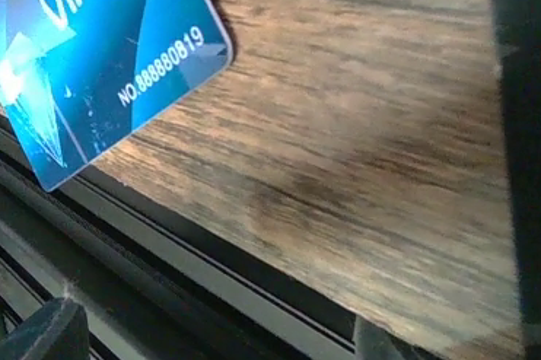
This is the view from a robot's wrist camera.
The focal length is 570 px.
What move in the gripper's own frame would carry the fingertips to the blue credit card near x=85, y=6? 24 mm left, 50 mm up and 24 mm forward
